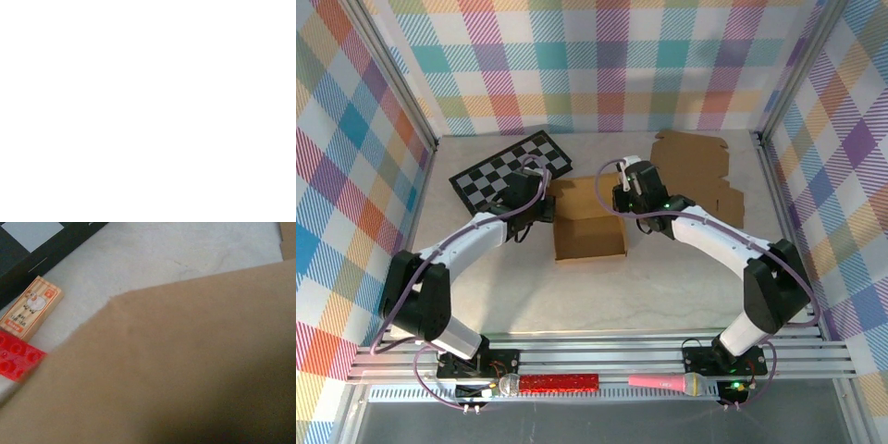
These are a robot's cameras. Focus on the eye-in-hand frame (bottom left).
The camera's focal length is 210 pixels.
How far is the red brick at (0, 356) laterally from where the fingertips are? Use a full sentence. In the left-right direction, the red brick at (0, 356) is displaced from the claw by 11.4 cm to the left.
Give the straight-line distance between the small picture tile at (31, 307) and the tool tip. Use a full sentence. The small picture tile at (31, 307) sits 15.2 cm from the gripper's fingertips.
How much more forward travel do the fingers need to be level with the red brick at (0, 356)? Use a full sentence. The approach depth from the fingertips to the red brick at (0, 356) is about 7.7 cm.
